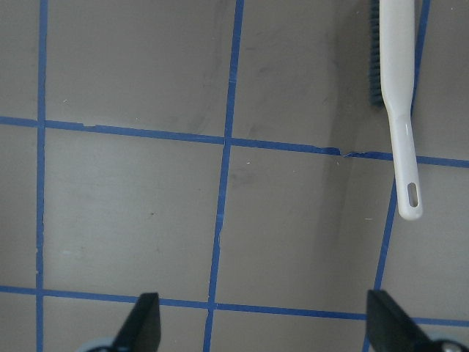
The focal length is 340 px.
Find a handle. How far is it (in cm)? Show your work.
Location: (407, 183)
Opposite edges: (400, 115), (411, 219)
Apparent size = √((411 − 400)² + (219 − 115)²) = 105 px
True size ≈ 12.0 cm
Depth = focal length × true size / apparent size = 340 × 12.0 / 105 = 38.9 cm
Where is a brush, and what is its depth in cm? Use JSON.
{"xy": [391, 16], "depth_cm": 38.3}
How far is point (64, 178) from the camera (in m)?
0.458
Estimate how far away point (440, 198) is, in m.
0.474
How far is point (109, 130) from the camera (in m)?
0.448
